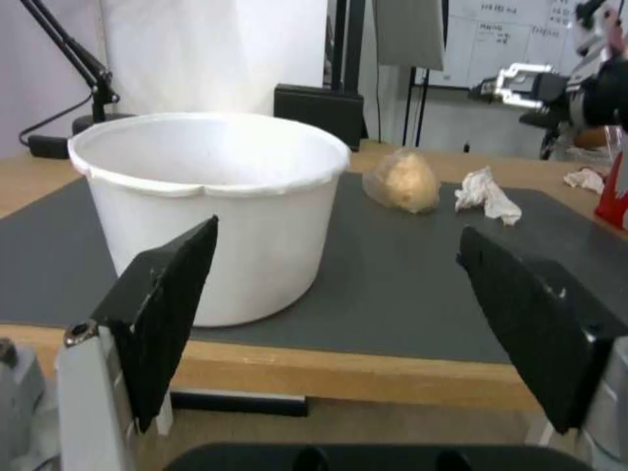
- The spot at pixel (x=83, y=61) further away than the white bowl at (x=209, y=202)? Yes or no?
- Yes
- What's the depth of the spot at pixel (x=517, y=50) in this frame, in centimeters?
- It's about 278.5 cm away.
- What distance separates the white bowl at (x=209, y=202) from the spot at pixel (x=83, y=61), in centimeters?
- Close to 60.1 cm.
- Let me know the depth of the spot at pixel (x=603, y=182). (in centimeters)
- It's roughly 65.7 cm from the lens.
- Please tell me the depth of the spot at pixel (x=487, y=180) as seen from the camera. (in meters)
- The depth is 0.479 m.
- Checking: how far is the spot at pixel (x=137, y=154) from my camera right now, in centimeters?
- About 31.5 cm.
